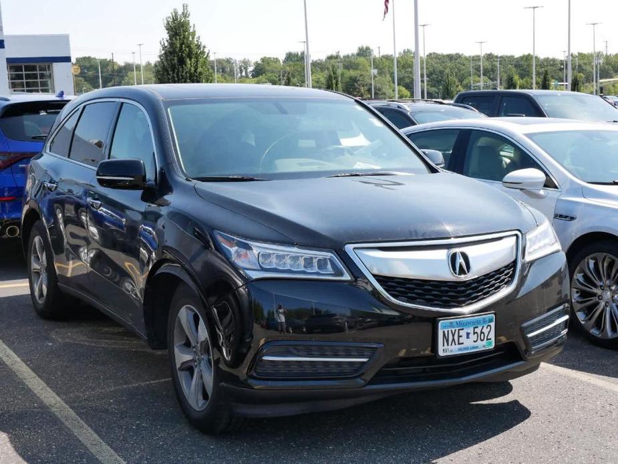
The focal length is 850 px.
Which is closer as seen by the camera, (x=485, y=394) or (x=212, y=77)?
(x=485, y=394)

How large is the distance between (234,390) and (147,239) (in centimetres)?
112

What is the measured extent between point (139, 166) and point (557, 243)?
7.41ft

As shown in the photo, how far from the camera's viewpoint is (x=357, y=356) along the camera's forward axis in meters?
3.66

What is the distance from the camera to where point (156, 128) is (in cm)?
486

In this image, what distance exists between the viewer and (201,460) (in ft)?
12.6

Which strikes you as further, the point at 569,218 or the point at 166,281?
the point at 569,218

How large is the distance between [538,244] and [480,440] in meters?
1.00

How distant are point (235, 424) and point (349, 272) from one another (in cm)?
95

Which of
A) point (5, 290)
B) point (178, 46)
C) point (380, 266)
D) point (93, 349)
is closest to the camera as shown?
point (380, 266)

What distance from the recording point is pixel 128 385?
16.4ft

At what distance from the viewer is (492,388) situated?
481 cm

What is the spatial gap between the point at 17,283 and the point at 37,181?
206 cm

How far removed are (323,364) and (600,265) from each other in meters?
2.85

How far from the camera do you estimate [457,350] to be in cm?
376

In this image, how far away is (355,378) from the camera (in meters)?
3.67

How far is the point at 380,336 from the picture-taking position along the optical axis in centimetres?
364

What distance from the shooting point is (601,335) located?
5684mm

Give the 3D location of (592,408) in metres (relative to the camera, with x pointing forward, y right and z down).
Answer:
(4.47, 1.48, 0.93)

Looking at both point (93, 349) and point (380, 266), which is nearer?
point (380, 266)

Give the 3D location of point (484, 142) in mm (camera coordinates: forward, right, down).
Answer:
(7113, 1463, -743)

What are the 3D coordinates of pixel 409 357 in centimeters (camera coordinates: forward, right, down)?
(373, 44, 55)

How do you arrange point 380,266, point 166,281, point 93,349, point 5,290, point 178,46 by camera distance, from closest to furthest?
point 380,266 < point 166,281 < point 93,349 < point 5,290 < point 178,46
